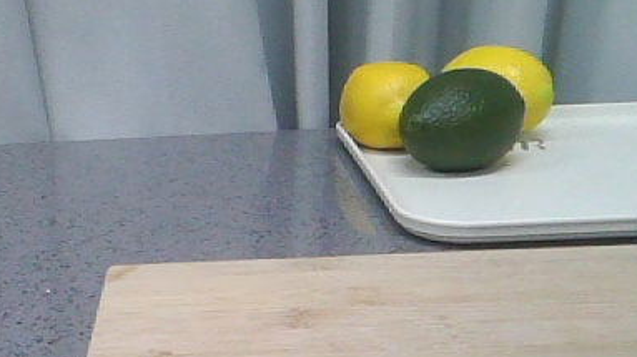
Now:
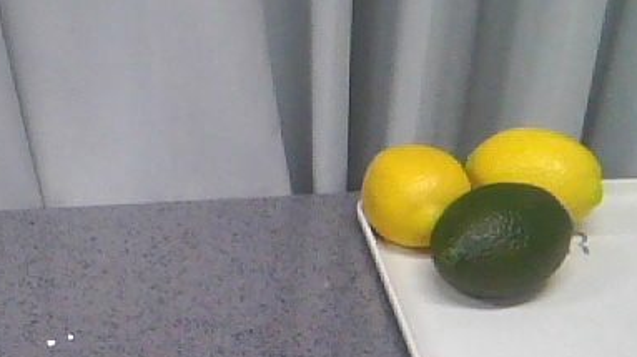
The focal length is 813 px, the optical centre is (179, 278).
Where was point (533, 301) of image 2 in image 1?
[492, 173]
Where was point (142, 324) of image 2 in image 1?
[141, 197]
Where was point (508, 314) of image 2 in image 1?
[469, 180]
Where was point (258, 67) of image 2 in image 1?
[246, 6]
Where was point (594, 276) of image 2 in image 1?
[548, 159]
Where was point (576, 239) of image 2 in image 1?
[533, 143]
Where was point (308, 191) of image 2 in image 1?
[293, 130]
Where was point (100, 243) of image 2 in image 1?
[104, 159]
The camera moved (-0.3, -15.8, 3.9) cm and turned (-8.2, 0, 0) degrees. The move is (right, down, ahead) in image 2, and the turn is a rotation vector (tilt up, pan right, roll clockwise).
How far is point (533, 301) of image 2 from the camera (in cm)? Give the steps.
Match in image 1: (492, 173)
Lens distortion: small
With the camera's turn undone = (492, 173) rotated by (8.2, 0, 0) degrees = (501, 52)
Parallax in y = 52 − 301 = -249 px
Pixels from centre = 52 − 278 = -226 px
Depth = (focal length × move down − pixels from centre × move ahead) ÷ parallax = (813 × (-15.8) − (-226) × 3.9) ÷ (-249) = (-12845.4 − (-881.4)) ÷ (-249) = -11964 ÷ (-249) = 48.0 cm
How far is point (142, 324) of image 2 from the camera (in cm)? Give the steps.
Match in image 1: (141, 197)
Lens distortion: small
With the camera's turn undone = (141, 197) rotated by (8.2, 0, 0) degrees = (140, 77)
Parallax in y = 77 − 324 = -247 px
Pixels from centre = 77 − 278 = -201 px
Depth = (focal length × move down − pixels from centre × move ahead) ÷ parallax = (813 × (-15.8) − (-201) × 3.9) ÷ (-247) = (-12845.4 − (-783.9)) ÷ (-247) = -12061.5 ÷ (-247) = 48.8 cm
